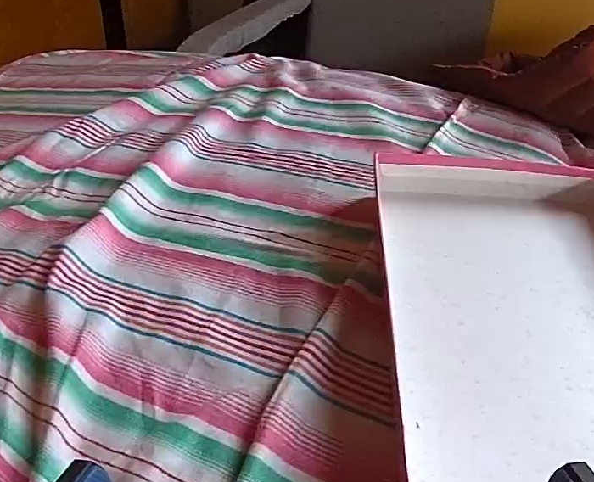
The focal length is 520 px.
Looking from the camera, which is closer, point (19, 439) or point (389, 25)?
point (19, 439)

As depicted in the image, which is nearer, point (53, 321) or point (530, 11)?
point (53, 321)

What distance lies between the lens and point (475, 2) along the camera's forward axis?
3.007ft

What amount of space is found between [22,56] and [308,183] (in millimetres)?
872

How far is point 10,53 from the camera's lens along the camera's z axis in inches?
35.60

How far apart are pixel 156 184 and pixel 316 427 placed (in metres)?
0.24

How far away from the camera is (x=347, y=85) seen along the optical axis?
53.7 centimetres

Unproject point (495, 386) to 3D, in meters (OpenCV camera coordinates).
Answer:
(0.099, 0.071, 0.239)

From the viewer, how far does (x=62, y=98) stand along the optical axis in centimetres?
58.3

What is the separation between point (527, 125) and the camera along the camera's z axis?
1.560 feet

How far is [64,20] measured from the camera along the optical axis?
1.02m

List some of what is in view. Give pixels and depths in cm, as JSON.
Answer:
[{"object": "tray", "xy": [545, 380], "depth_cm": 24.0}]

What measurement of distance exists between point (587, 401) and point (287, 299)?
0.17 m

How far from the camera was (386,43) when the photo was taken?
1034 millimetres

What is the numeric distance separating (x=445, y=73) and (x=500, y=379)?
0.41 metres

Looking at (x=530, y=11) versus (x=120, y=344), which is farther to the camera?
(x=530, y=11)

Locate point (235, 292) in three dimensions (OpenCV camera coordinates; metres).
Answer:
(-0.037, 0.030, 0.307)

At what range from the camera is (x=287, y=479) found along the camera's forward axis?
207 mm
